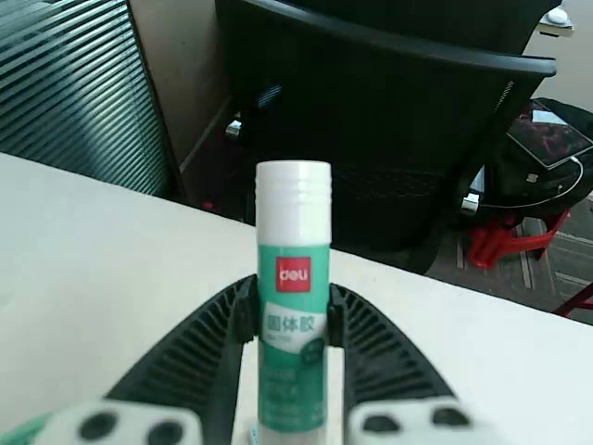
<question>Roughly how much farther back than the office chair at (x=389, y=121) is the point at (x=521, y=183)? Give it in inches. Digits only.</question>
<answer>20.5</answer>
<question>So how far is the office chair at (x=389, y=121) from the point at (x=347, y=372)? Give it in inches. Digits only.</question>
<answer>28.7</answer>
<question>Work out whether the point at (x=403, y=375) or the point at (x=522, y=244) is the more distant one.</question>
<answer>point at (x=522, y=244)</answer>
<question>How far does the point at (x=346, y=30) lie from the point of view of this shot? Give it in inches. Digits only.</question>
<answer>25.1</answer>
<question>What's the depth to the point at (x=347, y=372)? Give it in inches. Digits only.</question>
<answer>3.7</answer>
